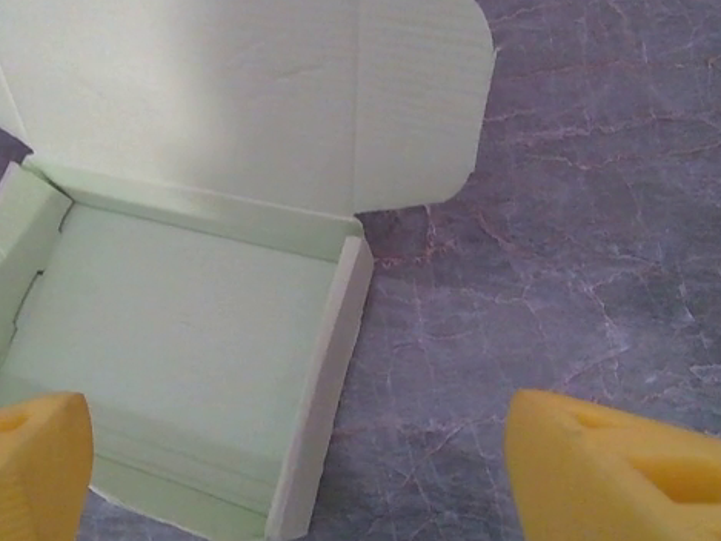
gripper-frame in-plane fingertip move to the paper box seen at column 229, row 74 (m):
left by 0.021; up by 0.023
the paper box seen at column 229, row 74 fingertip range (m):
0.124
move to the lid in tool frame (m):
left by 0.037; up by 0.044; forward by 0.120
